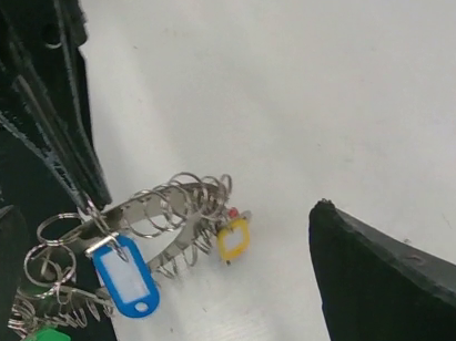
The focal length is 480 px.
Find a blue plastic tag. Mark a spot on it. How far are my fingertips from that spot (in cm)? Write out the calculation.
Where the fingertips would meet: pixel (166, 215), depth ≈ 14.9 cm
Blue plastic tag: pixel (125, 275), depth ≈ 21.8 cm
Ahead = object depth - fingertip depth = 21.8 - 14.9 = 6.9 cm
Right of the fingertips ≈ -1.9 cm
Down from the fingertips ≈ 3.6 cm
Total distance = √(ahead² + right² + down²) = √(6.9² + (-1.9)² + 3.6²) = 8.0 cm
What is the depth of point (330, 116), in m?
0.417
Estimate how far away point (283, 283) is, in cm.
35.9
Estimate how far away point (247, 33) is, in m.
0.472
